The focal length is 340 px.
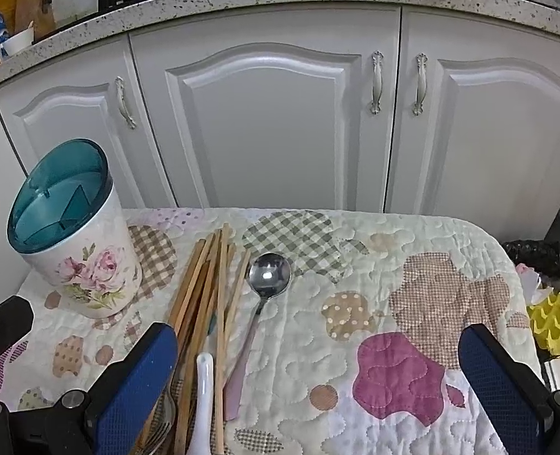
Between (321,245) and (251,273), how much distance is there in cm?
8.1

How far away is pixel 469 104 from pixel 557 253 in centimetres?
43.2

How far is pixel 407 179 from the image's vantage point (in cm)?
60.3

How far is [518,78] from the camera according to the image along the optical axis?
0.42 metres

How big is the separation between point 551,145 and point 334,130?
17.46 inches

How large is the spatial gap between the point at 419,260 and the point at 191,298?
225 mm

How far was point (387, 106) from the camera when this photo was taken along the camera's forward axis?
508 mm

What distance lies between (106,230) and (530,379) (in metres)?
0.30

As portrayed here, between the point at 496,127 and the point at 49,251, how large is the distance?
26.09 inches

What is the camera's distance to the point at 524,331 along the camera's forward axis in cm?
22.8

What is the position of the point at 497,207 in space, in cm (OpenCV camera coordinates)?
(46.8, -4.4, 61.6)

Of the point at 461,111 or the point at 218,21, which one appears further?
the point at 461,111

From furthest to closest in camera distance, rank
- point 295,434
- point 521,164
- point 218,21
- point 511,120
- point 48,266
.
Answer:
point 521,164 > point 511,120 > point 218,21 > point 48,266 > point 295,434

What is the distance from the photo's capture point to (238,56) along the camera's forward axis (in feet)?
1.59

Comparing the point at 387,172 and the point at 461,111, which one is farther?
the point at 387,172

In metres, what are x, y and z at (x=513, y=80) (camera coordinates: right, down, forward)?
(0.386, -0.253, 0.422)

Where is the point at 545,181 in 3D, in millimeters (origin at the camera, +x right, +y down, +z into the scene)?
(562, -103, 546)

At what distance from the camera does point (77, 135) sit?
612 millimetres

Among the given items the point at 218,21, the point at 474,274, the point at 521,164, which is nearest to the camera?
the point at 474,274

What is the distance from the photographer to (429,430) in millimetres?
193

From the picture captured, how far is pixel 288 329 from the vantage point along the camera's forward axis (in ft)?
0.91

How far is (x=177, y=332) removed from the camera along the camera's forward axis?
27.6cm

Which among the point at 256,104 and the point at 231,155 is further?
the point at 231,155
